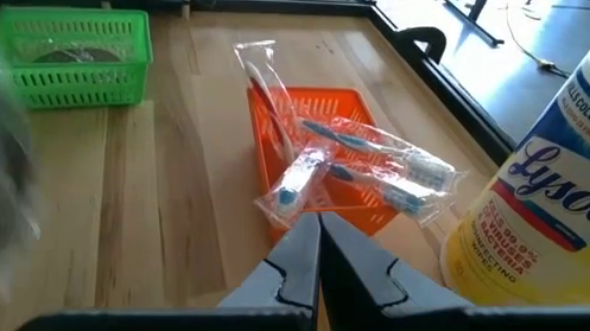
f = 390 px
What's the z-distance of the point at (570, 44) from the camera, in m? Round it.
3.10 m
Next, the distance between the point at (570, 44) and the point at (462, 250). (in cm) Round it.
365 cm
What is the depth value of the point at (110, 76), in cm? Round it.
36 cm
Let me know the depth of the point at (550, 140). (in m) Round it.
0.21 m
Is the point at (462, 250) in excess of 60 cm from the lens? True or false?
false
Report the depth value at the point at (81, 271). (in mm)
266 mm
